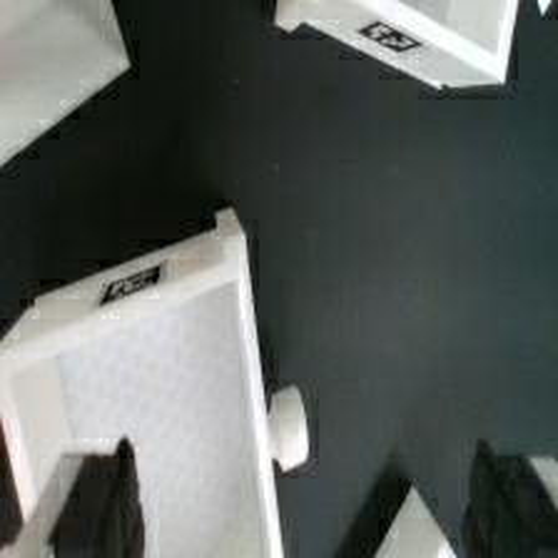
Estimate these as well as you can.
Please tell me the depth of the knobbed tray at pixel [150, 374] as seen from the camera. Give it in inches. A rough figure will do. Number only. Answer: 7
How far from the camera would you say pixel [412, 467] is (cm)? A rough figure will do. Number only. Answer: 22
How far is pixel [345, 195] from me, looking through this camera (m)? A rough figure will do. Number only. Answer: 0.19
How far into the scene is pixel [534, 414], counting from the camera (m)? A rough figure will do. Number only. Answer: 0.23
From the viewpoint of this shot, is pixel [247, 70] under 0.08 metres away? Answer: No
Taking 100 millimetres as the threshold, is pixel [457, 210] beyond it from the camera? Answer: Yes
